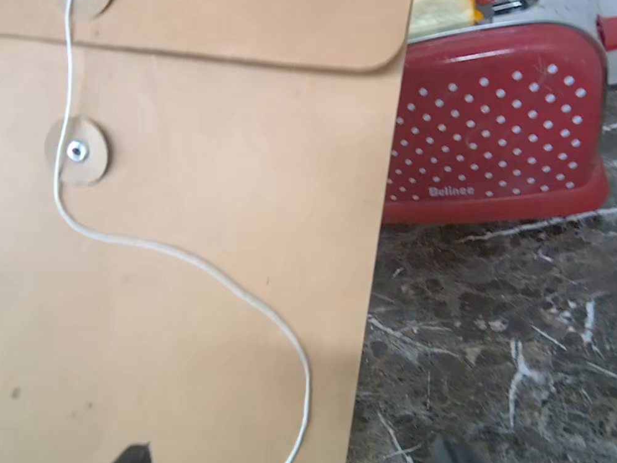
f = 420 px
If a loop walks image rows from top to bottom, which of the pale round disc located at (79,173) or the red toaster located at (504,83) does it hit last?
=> the pale round disc
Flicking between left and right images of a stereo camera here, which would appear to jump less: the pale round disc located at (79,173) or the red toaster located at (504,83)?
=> the red toaster
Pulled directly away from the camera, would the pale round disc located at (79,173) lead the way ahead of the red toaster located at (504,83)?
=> no
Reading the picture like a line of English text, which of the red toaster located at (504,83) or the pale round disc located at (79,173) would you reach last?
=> the red toaster
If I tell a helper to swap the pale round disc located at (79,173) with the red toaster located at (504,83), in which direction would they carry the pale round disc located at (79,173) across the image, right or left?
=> right
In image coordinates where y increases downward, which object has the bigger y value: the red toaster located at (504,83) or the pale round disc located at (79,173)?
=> the pale round disc
